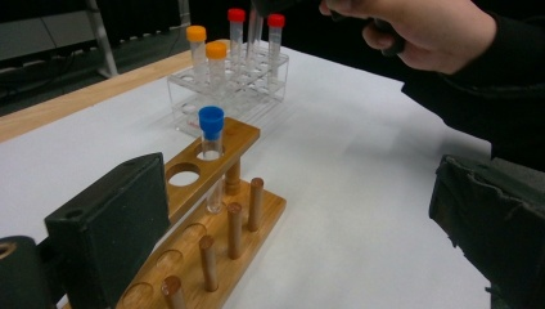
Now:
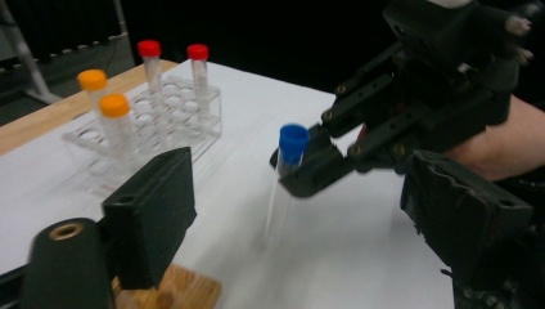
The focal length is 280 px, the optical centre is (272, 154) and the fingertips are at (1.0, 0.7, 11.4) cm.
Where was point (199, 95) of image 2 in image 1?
[271, 59]
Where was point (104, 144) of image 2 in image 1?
[201, 85]
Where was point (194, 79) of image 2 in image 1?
[269, 44]
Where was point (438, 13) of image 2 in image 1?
out of view
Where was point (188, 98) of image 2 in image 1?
[261, 61]
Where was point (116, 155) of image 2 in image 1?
[208, 93]
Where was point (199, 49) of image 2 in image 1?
[278, 17]
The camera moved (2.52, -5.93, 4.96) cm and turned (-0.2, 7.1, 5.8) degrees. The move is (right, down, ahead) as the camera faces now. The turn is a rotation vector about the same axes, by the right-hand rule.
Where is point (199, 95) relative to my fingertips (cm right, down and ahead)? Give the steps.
Match in image 1: (271, 59)
Lens distortion: small
Corrected for the turn = (271, 59) rotated by (0.2, -7.1, -5.8) degrees = (226, 59)
Parallax in y = 59 - 95 = -36 px
Pixels from centre = 59 - 154 = -95 px
Depth = (focal length * move down - pixels from centre * move ahead) / parallax = (280 * (-5.93) - (-95) * 4.96) / (-36) = (-1660.4 - (-471.2)) / (-36) = -1189.2 / (-36) = 33.0 cm
Right of the camera = (x - centre x) * depth / focal length = (199 - 272) * 33.0 / 280 = -8.6 cm
Down from the camera = (y - centre y) * depth / focal length = (95 - 154) * 33.0 / 280 = -7.0 cm
From the fingertips = (right, down, depth) - fingertips = (-8.6, -7.0, 33.0) - (1.0, 0.7, 11.4) = (-9.6, -7.7, 21.6) cm
Between the fingers? no
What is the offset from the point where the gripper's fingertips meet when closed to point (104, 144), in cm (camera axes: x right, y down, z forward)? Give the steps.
Match in image 1: (201, 85)
Lens distortion: small
Corrected for the turn = (201, 85) rotated by (0.2, -7.1, -5.8) degrees = (156, 91)
Parallax in y = 91 - 144 = -53 px
Pixels from centre = 91 - 154 = -63 px
Depth = (focal length * move down - pixels from centre * move ahead) / parallax = (280 * (-5.93) - (-63) * 4.96) / (-53) = (-1660.4 - (-312.48)) / (-53) = -1347.92 / (-53) = 25.4 cm
Right of the camera = (x - centre x) * depth / focal length = (104 - 272) * 25.4 / 280 = -15.2 cm
Down from the camera = (y - centre y) * depth / focal length = (144 - 154) * 25.4 / 280 = -0.9 cm
From the fingertips = (right, down, depth) - fingertips = (-15.2, -0.9, 25.4) - (1.0, 0.7, 11.4) = (-16.2, -1.6, 14.0) cm
Between the fingers? no
